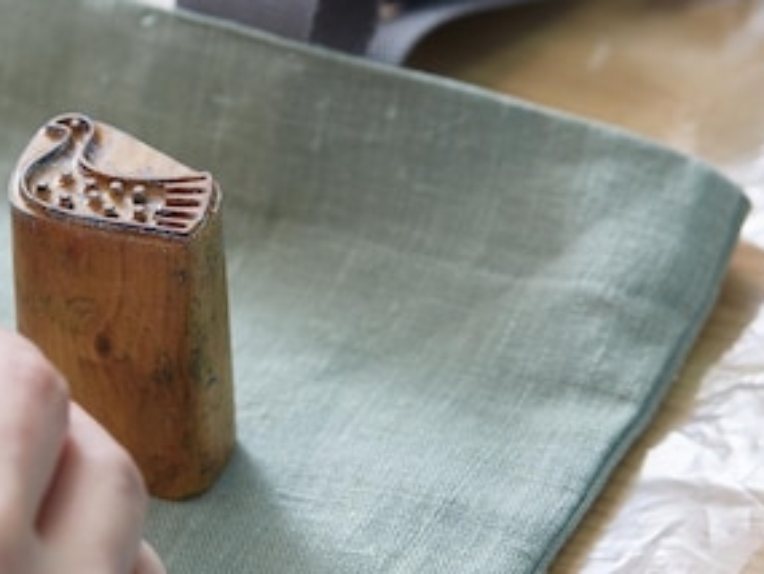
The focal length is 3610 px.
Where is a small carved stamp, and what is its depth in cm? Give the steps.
Location: (130, 293)
Edges: (65, 116), (199, 492)
Size in the image = sqrt((199 - 65)^2 + (492 - 116)^2) = 399 px
Actual size ≈ 6.8 cm
Depth = focal length * actual size / size in the image = 3610 * 6.8 / 399 = 61.5 cm
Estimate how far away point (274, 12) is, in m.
0.718
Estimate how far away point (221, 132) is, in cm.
70.2
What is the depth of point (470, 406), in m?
0.655
